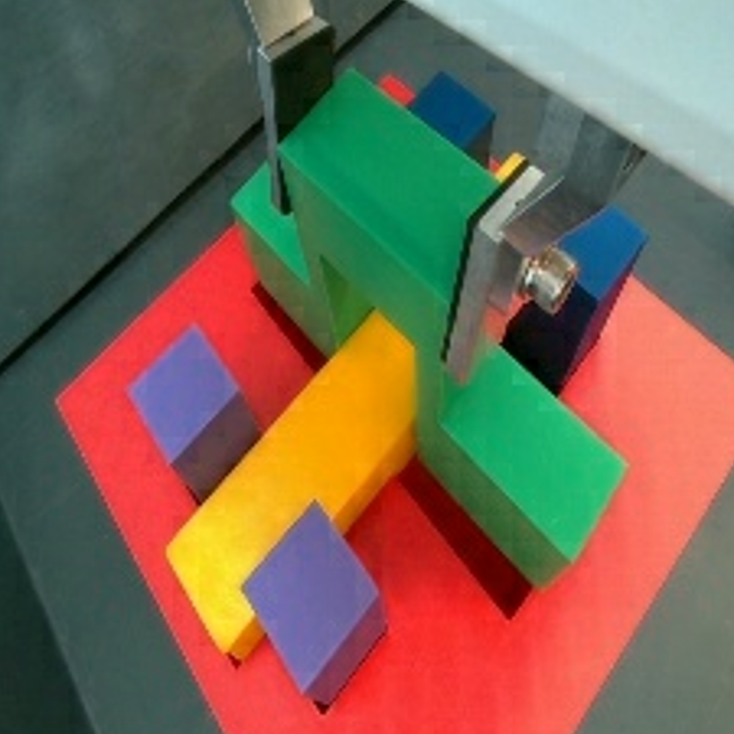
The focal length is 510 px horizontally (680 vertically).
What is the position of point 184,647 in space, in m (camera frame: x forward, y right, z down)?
(0.195, -0.071, 0.082)

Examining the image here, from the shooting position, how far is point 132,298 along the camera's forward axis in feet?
1.08

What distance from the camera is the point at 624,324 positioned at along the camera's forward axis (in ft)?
0.77

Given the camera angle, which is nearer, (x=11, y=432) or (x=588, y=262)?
(x=588, y=262)

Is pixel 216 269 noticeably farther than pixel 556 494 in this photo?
Yes

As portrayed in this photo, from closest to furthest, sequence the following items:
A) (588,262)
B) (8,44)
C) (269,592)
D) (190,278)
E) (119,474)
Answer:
(269,592)
(588,262)
(119,474)
(190,278)
(8,44)

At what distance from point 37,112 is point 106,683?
25.3 centimetres

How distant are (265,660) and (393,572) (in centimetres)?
5.5

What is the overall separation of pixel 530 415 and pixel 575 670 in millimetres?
72

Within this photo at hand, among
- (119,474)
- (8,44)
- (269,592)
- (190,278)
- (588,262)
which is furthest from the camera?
(8,44)

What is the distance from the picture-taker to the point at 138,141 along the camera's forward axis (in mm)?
332

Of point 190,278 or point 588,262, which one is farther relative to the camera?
point 190,278

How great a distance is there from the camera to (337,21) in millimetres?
388

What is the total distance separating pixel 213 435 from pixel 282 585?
5.0 centimetres

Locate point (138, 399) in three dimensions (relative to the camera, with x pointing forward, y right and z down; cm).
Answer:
(17.7, -8.1, 0.9)

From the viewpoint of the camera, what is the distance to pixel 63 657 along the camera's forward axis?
249 millimetres

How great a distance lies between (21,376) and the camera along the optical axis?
0.31 meters

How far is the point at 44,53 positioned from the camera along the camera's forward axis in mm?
301

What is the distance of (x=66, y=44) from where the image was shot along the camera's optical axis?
30.6cm

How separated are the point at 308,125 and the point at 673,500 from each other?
0.18 metres

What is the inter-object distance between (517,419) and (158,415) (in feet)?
0.41

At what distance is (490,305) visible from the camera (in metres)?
0.12

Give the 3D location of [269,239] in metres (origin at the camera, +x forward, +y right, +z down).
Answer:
(0.223, -0.043, -0.042)
